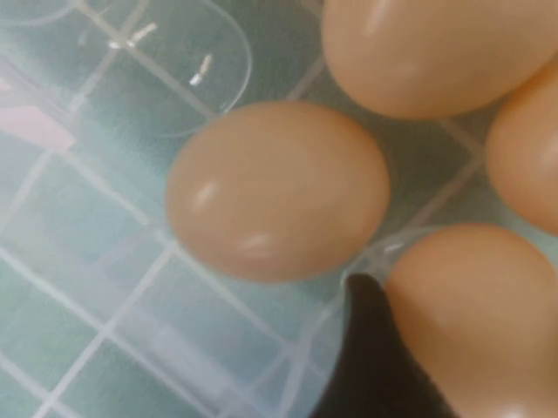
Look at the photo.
Q1. Which would the camera see as farther away: the egg located at 277,191 or the spot at pixel 272,326? Reply in plain English.
A1. Looks like the spot at pixel 272,326.

Q2. Which would the camera see as farther away: the spot at pixel 63,237 or the spot at pixel 176,23? Reply in plain English.
A2. Looks like the spot at pixel 63,237.

Q3. Which would the camera see as farther away: the spot at pixel 478,205 or the spot at pixel 494,330? Reply in plain English.
A3. Looks like the spot at pixel 478,205.

Q4. Depth of the spot at pixel 384,187 from the viewer? Reply in plain English.
A4. Somewhere near 11.7 centimeters.

Q5. How far does the spot at pixel 203,189 lie from the point of view of this shot? Reply in plain English.
A5. Depth: 11.0 centimeters.

Q6. Based on this photo, what's the distance between the spot at pixel 494,330 and the egg located at 277,191? Reply in plain English.
A6. Roughly 5.1 centimeters.

Q7. Kindly provide the distance between the spot at pixel 176,23 and the spot at pixel 272,326. Reply in plain English.
A7. I'd say 9.4 centimeters.

